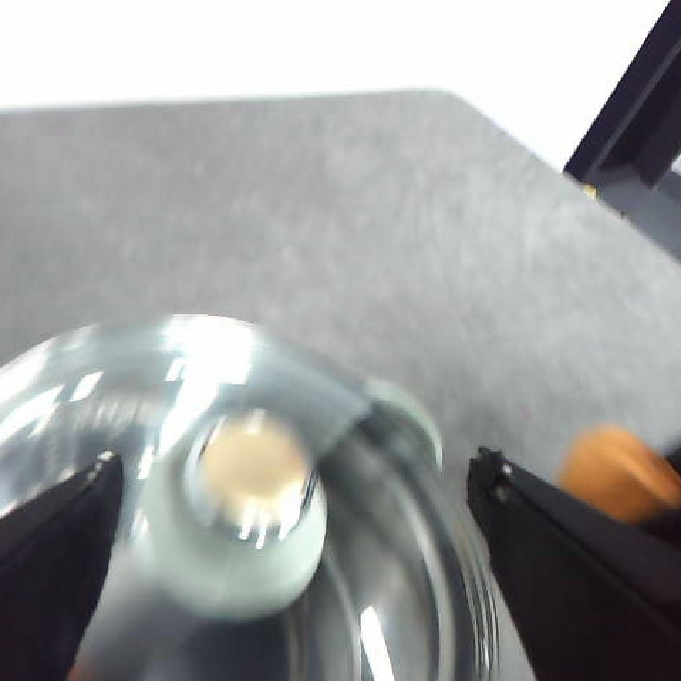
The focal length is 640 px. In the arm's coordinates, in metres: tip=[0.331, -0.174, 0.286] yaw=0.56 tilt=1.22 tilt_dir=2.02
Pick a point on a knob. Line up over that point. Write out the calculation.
Knob: pixel (248, 498)
Spot straight below the gripper: below the picture
Error right in the picture: about 0.003 m
Error up in the picture: about 0.045 m
Picture right, in the arm's axes = (cos(yaw), sin(yaw)) = (cos(0.56), sin(0.56)) = (0.847, 0.531)
Picture up, in the arm's axes = (-sin(yaw), cos(yaw)) = (-0.531, 0.847)
Move = error right * picture right + error up * picture up = 0.003 * (0.847, 0.531) + 0.045 * (-0.531, 0.847) = (-0.021, 0.040) m
New position = tip + move = (0.331, -0.174) + (-0.021, 0.040) = (0.310, -0.134) m
Distance to move = sqrt((-0.021)^2 + 0.040^2) = 0.045 m
Lined up before the move (within 0.02 m)? 0.045 >= 0.02, so no
